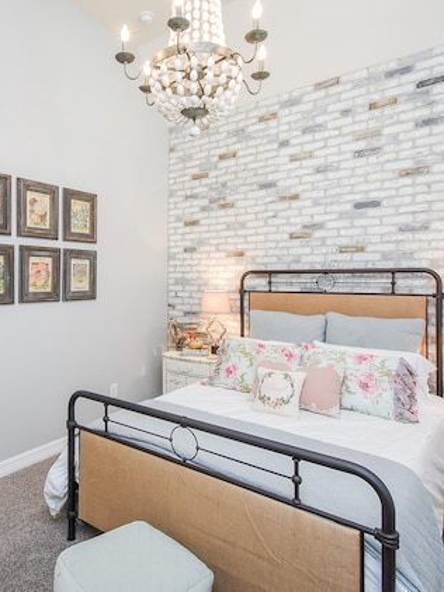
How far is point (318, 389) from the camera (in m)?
2.400
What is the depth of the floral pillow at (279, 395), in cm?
240.4
